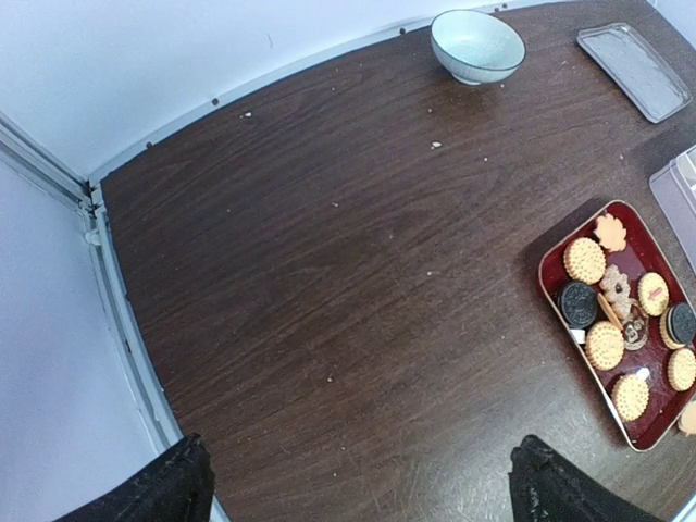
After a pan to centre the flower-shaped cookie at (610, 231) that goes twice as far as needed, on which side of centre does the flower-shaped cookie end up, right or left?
left

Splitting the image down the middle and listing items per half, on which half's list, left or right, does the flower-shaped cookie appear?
right

